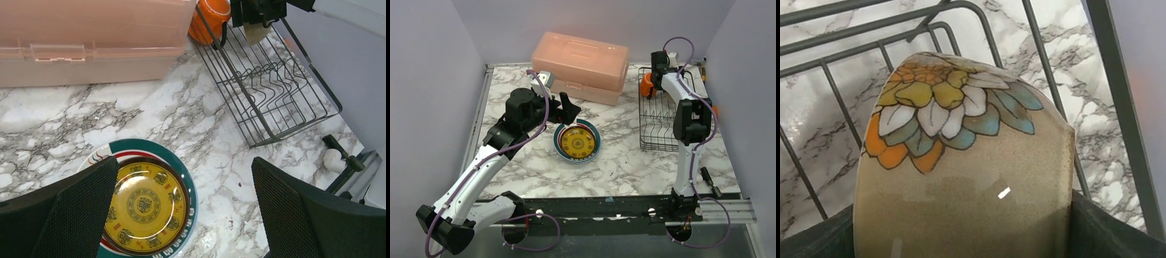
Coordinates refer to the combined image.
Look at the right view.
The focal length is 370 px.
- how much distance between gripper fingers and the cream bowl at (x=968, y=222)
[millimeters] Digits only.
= 48
